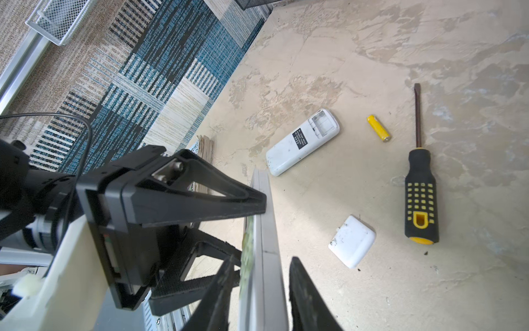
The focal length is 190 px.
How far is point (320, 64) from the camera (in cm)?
38.2
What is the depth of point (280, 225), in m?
0.297
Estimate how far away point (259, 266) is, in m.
0.091
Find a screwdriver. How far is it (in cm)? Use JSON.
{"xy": [421, 225], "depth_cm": 17.4}
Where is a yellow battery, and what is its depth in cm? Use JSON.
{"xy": [377, 127], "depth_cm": 25.2}
